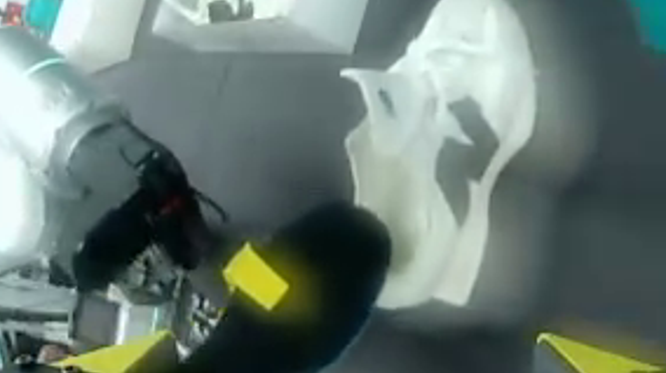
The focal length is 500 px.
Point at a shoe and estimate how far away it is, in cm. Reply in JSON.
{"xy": [453, 111], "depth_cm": 37.3}
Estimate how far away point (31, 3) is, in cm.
151.0
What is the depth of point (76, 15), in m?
1.039
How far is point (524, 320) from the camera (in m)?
0.374
